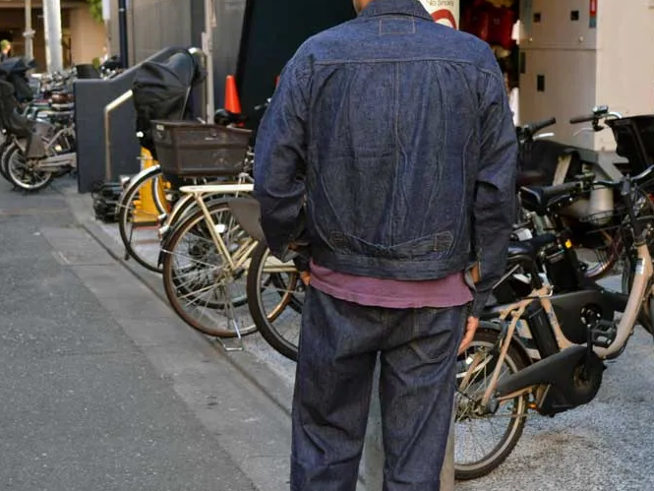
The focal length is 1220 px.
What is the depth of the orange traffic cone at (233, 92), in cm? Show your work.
Opposite edges: (230, 74), (232, 114)
Actual size ~ 36.1 cm
Size in pixels = sqrt((232 - 230)**2 + (114 - 74)**2) = 40 px
Distance from the camera = focal length * actual size / size in pixels = 1220 * 36.1 / 40 = 1101.0 cm
